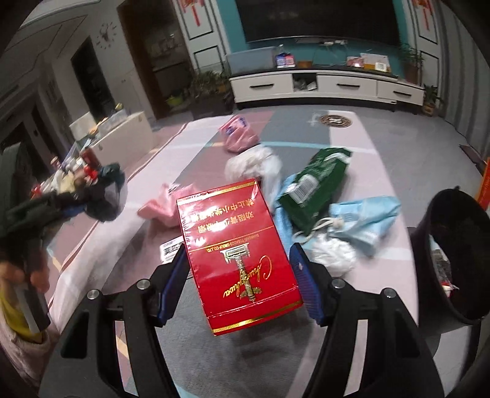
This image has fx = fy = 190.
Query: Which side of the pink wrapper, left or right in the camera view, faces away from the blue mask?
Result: Left
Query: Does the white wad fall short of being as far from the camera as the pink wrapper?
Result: Yes
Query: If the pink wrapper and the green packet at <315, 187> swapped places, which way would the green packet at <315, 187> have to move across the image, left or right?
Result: Left
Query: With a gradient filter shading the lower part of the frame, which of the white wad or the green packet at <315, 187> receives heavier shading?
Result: The white wad
